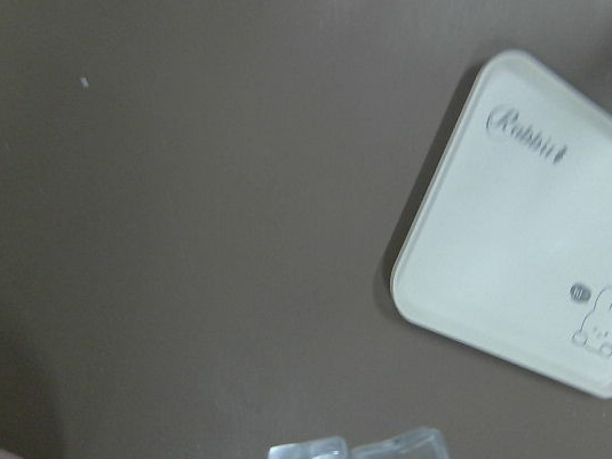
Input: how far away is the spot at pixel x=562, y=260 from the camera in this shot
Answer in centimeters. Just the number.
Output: 47
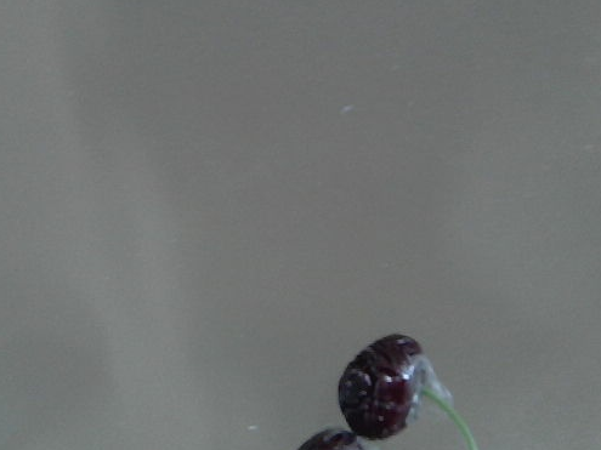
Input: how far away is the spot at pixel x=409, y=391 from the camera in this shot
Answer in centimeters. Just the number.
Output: 17
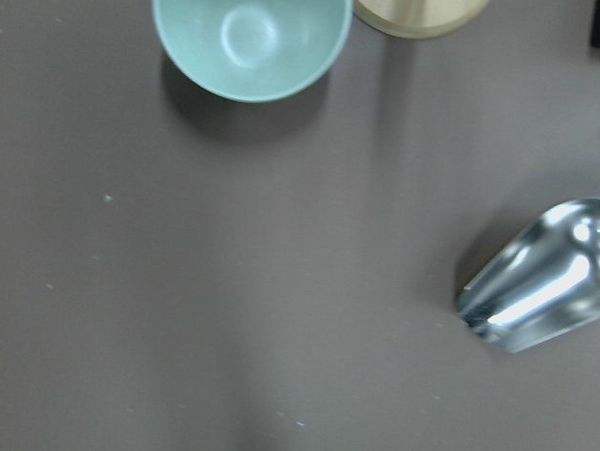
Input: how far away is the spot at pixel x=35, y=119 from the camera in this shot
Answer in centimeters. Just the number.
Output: 35
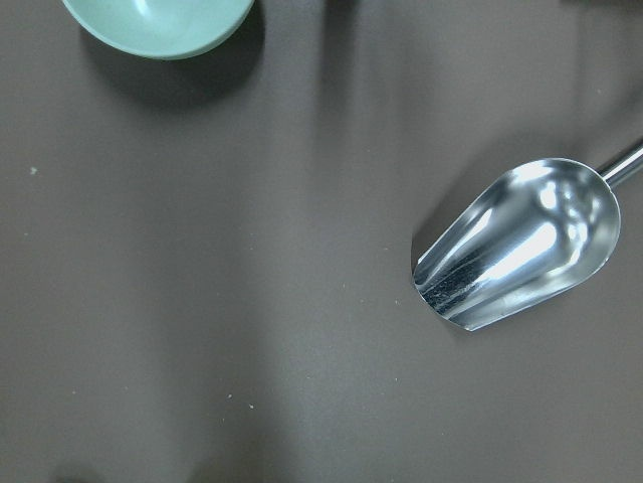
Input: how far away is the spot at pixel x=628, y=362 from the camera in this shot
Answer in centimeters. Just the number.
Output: 38
